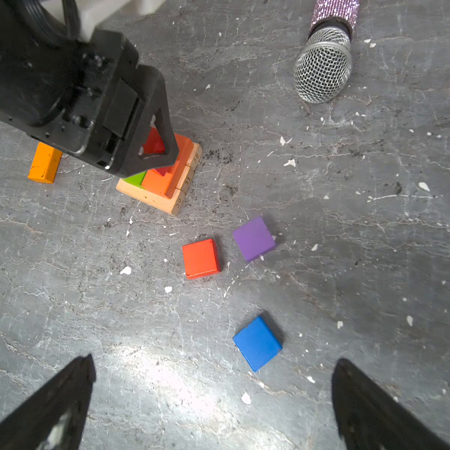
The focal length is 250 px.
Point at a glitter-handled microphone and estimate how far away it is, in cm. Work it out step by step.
Pixel: (323, 64)
Edge pixels: (304, 48), (350, 53)
Size in the image = sqrt((350 - 304)^2 + (53 - 48)^2) = 46 px
Physical size ≈ 3.8 cm
Depth = focal length * physical size / size in the image = 250 * 3.8 / 46 = 20.7 cm
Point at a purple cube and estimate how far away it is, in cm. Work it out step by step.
Pixel: (254, 238)
Edge pixels: (245, 223), (262, 254)
Size in the image = sqrt((262 - 245)^2 + (254 - 223)^2) = 35 px
Physical size ≈ 3.0 cm
Depth = focal length * physical size / size in the image = 250 * 3.0 / 35 = 21.4 cm
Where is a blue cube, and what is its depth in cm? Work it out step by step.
Pixel: (258, 345)
Edge pixels: (242, 354), (272, 333)
Size in the image = sqrt((272 - 242)^2 + (354 - 333)^2) = 37 px
Physical size ≈ 2.9 cm
Depth = focal length * physical size / size in the image = 250 * 2.9 / 37 = 19.6 cm
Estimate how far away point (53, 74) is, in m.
0.130
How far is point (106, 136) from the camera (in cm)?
14.3
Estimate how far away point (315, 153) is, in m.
0.244
